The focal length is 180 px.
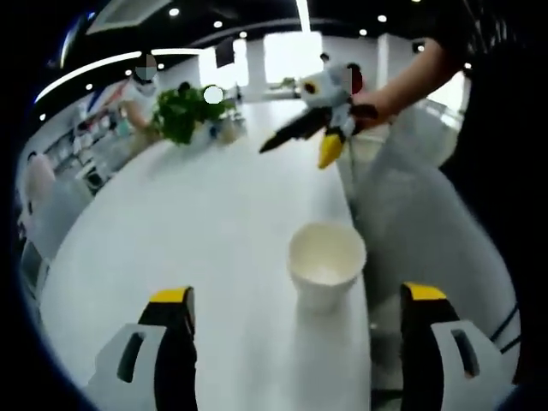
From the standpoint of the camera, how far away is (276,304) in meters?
0.229

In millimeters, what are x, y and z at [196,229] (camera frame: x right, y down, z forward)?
(-198, 40, 339)

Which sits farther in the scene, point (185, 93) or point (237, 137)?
point (237, 137)

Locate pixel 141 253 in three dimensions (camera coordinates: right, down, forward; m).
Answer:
(-0.326, 0.094, 0.286)

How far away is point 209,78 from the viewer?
367.7 centimetres

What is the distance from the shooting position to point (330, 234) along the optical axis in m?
0.178

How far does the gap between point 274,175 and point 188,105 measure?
0.448 m

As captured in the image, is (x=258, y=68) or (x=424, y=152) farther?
(x=258, y=68)

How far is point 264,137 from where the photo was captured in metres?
0.721

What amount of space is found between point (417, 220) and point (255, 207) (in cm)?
30.7

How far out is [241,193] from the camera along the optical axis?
423 mm

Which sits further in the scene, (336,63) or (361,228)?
(361,228)

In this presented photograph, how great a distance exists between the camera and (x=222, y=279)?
0.258 m

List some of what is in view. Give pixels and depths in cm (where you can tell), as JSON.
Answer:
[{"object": "potted plant", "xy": [183, 115], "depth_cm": 51.8}, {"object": "paper cup", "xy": [326, 265]}]

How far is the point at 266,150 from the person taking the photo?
1.032 ft

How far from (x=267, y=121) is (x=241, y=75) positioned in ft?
14.817

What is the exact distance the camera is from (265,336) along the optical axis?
19.3cm

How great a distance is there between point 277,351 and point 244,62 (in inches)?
221.09
